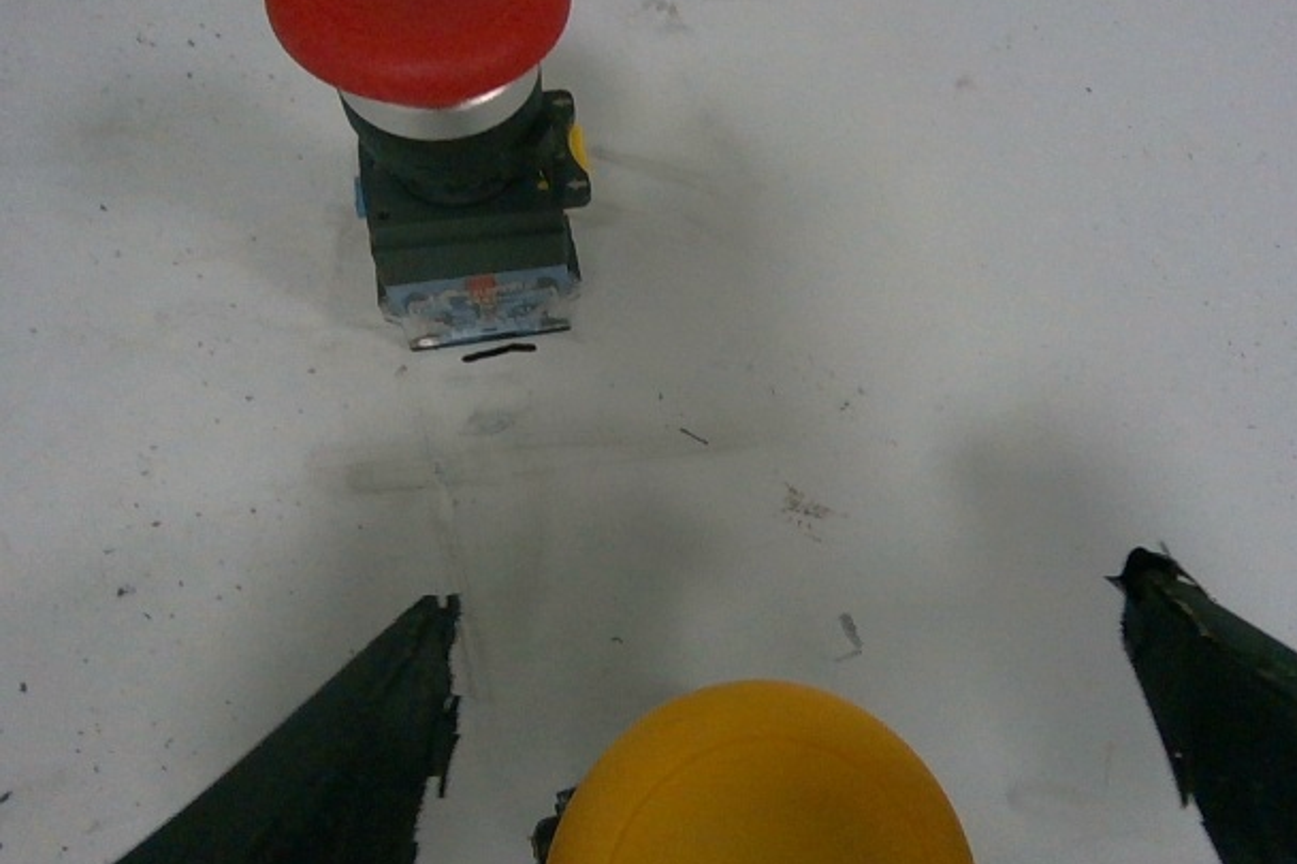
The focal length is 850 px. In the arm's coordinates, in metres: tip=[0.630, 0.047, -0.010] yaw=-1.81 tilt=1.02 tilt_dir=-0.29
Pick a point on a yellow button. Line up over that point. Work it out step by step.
Yellow button: at (758, 807)
Going straight down, the gripper lands at: (703, 684)
Gap right in the picture: about -0.003 m
Gap up in the picture: about -0.023 m
Picture right, in the arm's axes = (cos(yaw), sin(yaw)) = (cos(-1.81), sin(-1.81)) = (-0.237, -0.972)
Picture up, in the arm's axes = (-sin(yaw), cos(yaw)) = (0.972, -0.237)
Move = gap right * picture right + gap up * picture up = -0.003 * (-0.237, -0.972) + (-0.023) * (0.972, -0.237) = (-0.022, 0.008) m
Target = tip + move = (0.630, 0.047) + (-0.022, 0.008) = (0.608, 0.055) m
Length of the move = sqrt((-0.022)^2 + 0.008^2) = 0.023 m
Lined up to begin with (within 0.02 m)? 0.023 >= 0.02, so no
